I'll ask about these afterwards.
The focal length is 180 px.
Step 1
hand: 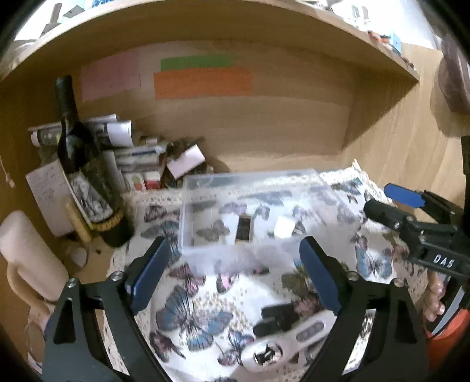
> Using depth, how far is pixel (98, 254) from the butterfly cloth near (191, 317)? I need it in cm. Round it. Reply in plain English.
The real-world distance between pixel (98, 254) and the butterfly cloth near (191, 317) is approximately 21 cm.
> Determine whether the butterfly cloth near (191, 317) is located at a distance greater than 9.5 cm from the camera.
yes
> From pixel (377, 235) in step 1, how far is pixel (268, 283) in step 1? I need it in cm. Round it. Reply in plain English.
In the real scene, pixel (377, 235) in step 1 and pixel (268, 283) in step 1 are separated by 26 cm, point to point.
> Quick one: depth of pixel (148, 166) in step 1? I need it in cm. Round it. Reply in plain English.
From where the picture was taken, pixel (148, 166) in step 1 is about 28 cm away.
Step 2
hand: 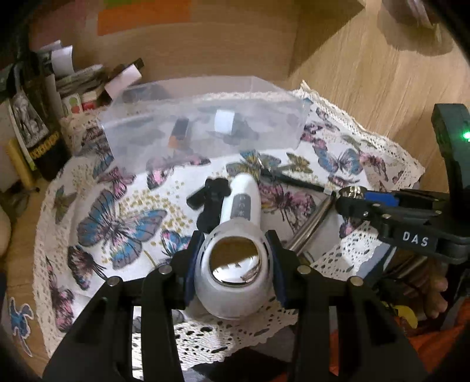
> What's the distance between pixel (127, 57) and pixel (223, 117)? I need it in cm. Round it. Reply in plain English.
The distance from pixel (127, 57) to pixel (223, 117) is 31 cm.
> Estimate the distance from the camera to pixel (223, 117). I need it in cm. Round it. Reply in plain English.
Along the camera's viewing axis, pixel (223, 117) is 18 cm out.
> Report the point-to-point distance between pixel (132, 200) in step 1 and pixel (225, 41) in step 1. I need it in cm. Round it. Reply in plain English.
The vector from pixel (132, 200) in step 1 to pixel (225, 41) in step 1 has a length of 36 cm.
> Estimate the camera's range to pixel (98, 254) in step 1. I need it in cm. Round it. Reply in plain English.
The distance from the camera to pixel (98, 254) in step 1 comes out to 24 cm.
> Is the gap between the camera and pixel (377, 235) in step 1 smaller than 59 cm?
yes
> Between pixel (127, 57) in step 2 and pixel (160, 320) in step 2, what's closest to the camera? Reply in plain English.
Between pixel (127, 57) in step 2 and pixel (160, 320) in step 2, the lens is nearest to pixel (160, 320) in step 2.
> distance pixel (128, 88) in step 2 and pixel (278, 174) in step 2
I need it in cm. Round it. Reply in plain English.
The direct distance between pixel (128, 88) in step 2 and pixel (278, 174) in step 2 works out to 27 cm.
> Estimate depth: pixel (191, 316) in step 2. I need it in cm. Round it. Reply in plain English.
Pixel (191, 316) in step 2 has a depth from the camera of 10 cm.
